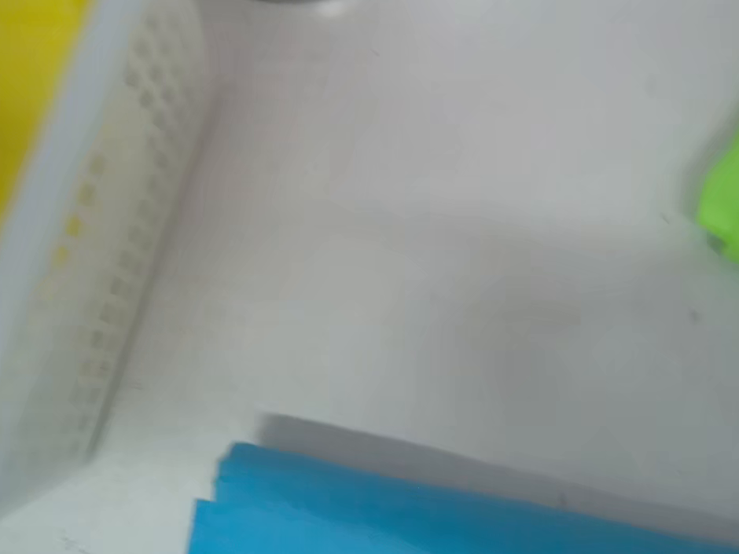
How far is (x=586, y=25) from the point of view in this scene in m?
0.26

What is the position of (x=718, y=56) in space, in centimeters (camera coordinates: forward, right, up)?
(24.5, 15.4, 9.1)

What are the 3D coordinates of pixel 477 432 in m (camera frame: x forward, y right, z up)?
(0.216, 0.043, -0.058)

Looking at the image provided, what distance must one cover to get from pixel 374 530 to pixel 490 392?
0.07 metres

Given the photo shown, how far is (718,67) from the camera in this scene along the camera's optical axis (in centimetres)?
24.4

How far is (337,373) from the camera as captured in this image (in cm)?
22.6

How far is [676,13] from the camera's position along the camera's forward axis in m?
0.25

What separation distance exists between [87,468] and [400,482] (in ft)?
0.45

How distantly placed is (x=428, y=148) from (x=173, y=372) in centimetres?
15.0

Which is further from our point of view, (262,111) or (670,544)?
(262,111)

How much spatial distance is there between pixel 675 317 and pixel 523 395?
6.7 cm

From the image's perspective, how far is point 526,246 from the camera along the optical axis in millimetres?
232

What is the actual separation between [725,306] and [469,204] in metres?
0.11

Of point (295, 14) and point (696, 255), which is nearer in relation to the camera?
point (696, 255)

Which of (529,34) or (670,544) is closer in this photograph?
(670,544)

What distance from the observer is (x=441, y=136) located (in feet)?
0.81

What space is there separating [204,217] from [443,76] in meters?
0.13

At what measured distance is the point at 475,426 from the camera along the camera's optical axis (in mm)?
216

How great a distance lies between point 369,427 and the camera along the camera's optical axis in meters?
0.22

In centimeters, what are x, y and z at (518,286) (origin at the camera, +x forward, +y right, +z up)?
(22.8, 6.2, -0.4)

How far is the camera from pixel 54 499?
222 millimetres
